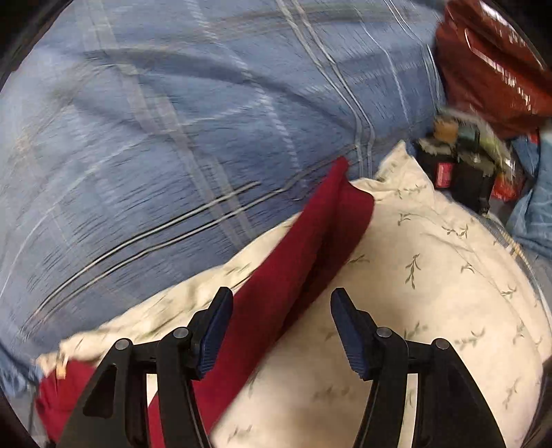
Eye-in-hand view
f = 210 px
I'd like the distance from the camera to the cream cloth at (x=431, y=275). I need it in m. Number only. 0.134
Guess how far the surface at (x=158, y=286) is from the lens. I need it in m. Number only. 0.184
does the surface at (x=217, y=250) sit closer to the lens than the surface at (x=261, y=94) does no
